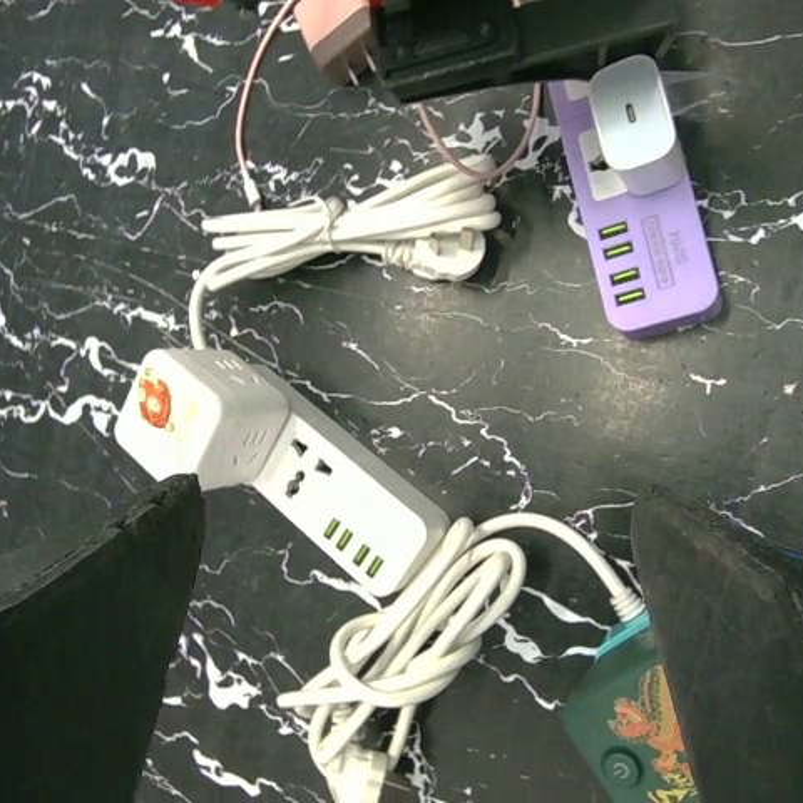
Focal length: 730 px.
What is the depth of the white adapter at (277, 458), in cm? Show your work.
Physical size ≈ 16.9 cm
Edge pixels: (134, 381), (436, 544)
Size in the image = √((436 - 134)² + (544 - 381)²) = 343 px
Distance from the camera = focal length · physical size / size in the image = 730 · 16.9 / 343 = 36.0 cm
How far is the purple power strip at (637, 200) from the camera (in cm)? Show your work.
Physical size ≈ 4.8 cm
Edge pixels: (581, 215), (691, 186)
Size in the image = √((691 - 581)² + (215 - 186)²) = 114 px
Distance from the camera = focal length · physical size / size in the image = 730 · 4.8 / 114 = 30.7 cm
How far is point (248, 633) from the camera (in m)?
0.44
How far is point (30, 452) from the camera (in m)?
0.52
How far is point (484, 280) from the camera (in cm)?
38.1
